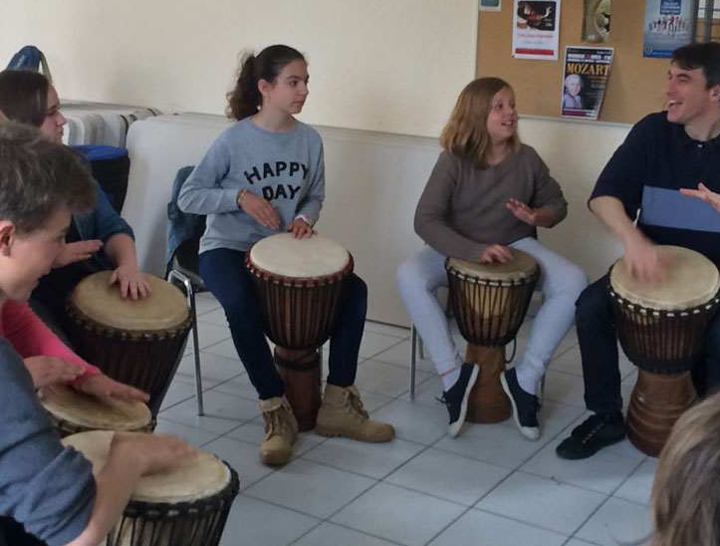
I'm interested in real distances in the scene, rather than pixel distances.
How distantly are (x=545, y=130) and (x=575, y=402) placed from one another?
1145mm

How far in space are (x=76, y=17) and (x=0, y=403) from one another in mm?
4348

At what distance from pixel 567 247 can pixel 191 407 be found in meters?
1.64

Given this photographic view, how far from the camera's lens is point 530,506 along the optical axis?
2874mm

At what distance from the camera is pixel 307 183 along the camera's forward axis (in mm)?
3585

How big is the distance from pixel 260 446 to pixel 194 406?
1.36 ft

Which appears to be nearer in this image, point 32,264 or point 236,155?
point 32,264

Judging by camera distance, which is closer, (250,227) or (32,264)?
(32,264)

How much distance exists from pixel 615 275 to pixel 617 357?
0.32 meters

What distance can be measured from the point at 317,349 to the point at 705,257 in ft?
4.05

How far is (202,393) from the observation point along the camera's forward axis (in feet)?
12.0

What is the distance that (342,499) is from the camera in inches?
115

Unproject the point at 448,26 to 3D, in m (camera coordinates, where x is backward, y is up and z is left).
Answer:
(-4.27, 1.00, -0.36)

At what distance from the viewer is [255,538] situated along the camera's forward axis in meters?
2.71

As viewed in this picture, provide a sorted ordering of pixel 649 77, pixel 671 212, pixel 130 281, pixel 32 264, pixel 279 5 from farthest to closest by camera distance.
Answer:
1. pixel 279 5
2. pixel 649 77
3. pixel 671 212
4. pixel 130 281
5. pixel 32 264

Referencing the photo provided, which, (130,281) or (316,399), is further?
(316,399)

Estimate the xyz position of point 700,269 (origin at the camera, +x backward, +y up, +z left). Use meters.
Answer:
(-3.01, 0.01, -0.99)

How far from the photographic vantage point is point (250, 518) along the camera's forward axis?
2816 mm

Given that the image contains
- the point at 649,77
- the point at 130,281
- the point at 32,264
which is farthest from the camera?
the point at 649,77

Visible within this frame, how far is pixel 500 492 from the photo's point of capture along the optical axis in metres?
2.96

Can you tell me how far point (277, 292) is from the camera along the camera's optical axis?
10.5 ft

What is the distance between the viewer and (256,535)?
107 inches

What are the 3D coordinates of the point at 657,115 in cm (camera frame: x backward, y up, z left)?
(-327, 50, -94)
